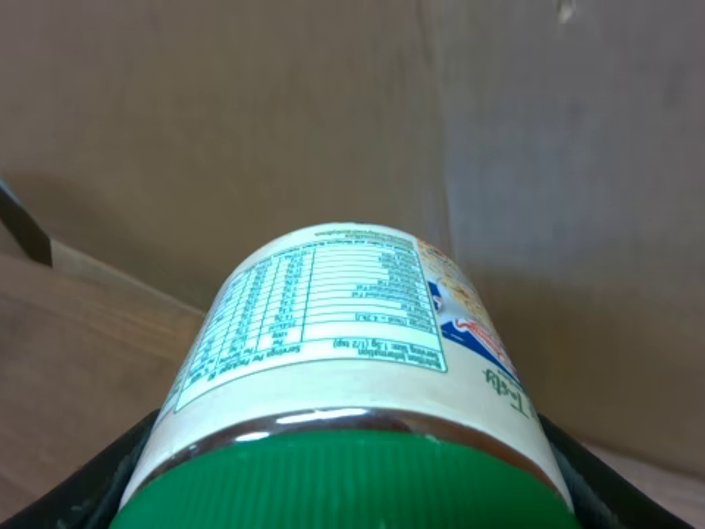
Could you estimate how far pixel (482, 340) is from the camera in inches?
3.2
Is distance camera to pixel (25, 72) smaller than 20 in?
yes
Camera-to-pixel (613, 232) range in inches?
6.9
